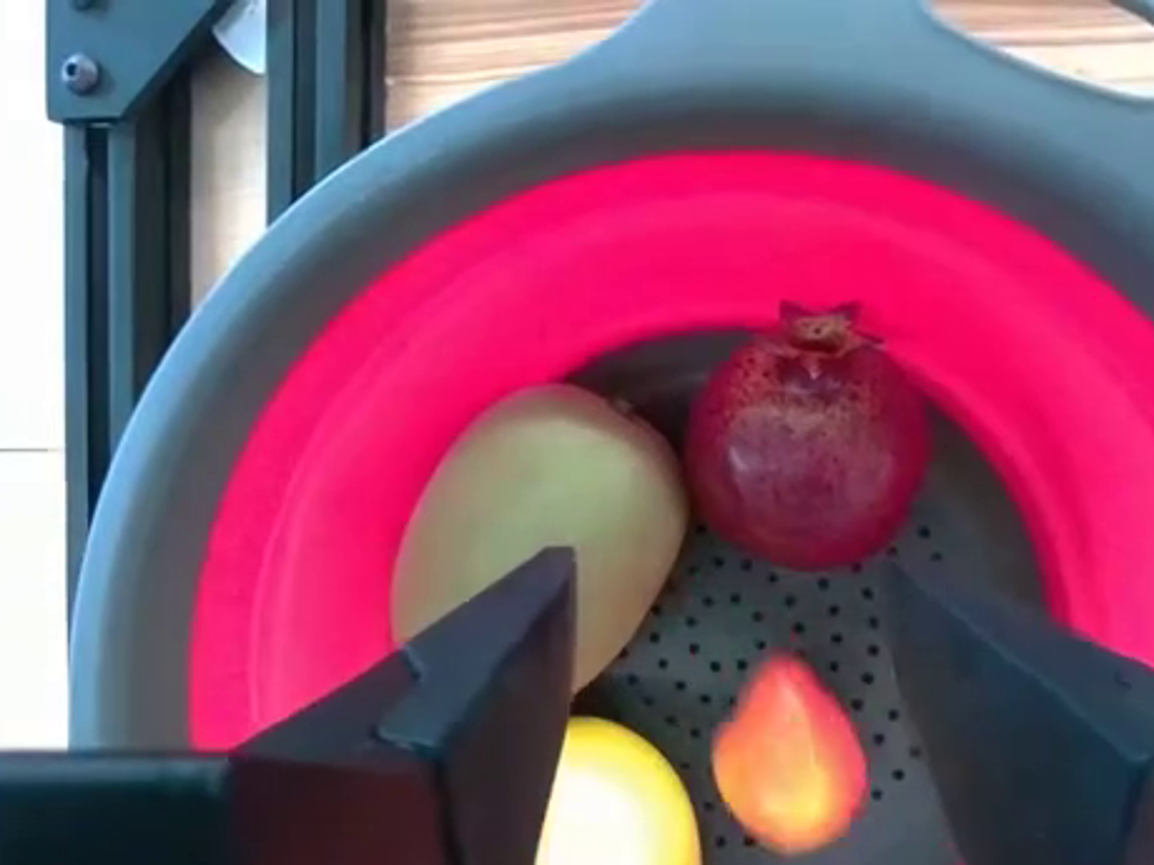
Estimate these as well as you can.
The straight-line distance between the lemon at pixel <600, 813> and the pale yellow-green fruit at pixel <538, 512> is 0.063m.
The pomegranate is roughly 0.046m across.
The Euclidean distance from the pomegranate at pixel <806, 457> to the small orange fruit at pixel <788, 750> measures 0.065m.
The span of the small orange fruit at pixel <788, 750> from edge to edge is 0.033m.
